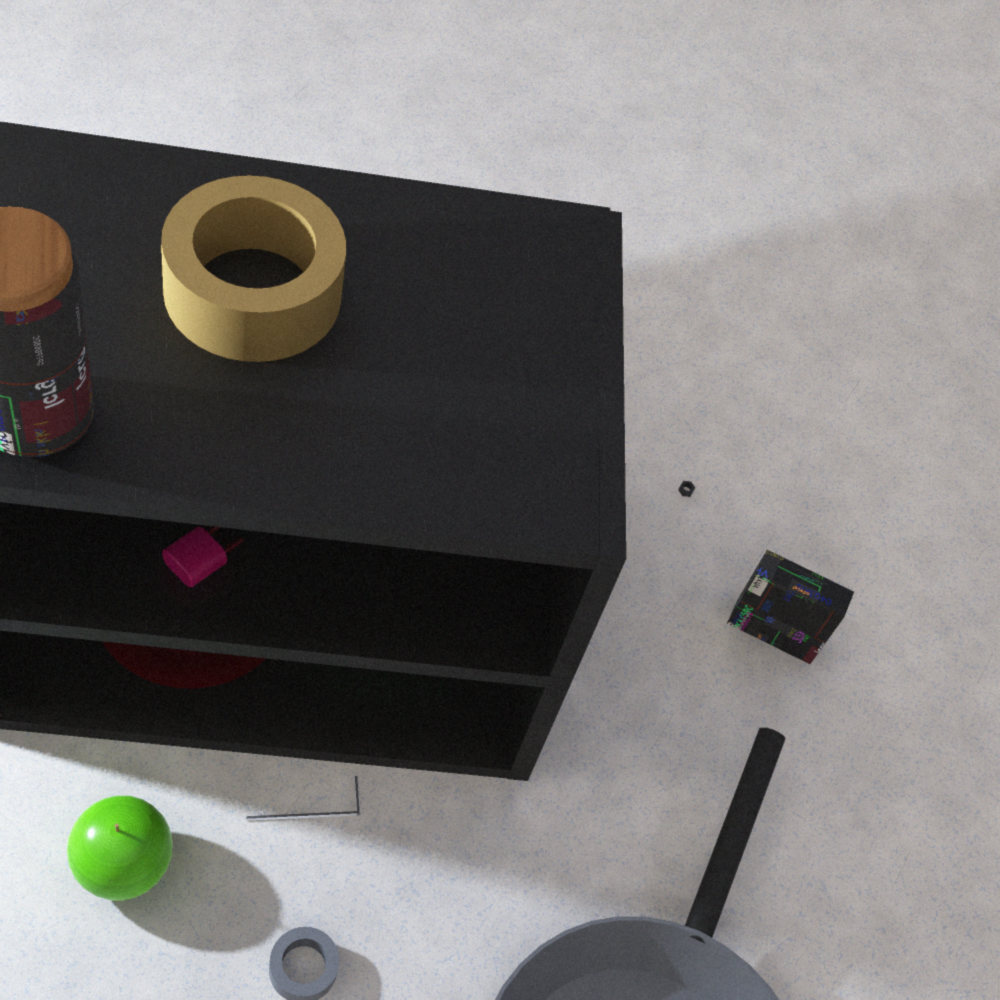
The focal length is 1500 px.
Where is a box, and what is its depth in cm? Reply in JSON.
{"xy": [790, 607], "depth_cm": 123.9}
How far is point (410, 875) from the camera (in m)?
1.13
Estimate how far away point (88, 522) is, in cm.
104.7
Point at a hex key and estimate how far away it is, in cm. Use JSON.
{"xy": [316, 814], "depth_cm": 114.2}
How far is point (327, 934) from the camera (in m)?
1.10
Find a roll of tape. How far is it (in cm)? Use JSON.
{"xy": [252, 226], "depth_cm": 97.4}
